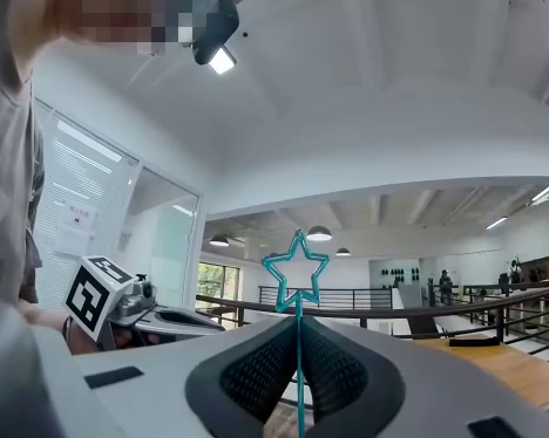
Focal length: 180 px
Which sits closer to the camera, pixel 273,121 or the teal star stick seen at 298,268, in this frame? pixel 273,121
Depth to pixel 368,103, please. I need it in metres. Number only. 1.83
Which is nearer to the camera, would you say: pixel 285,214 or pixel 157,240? pixel 157,240
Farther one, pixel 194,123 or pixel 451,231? pixel 451,231
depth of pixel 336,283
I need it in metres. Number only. 5.81
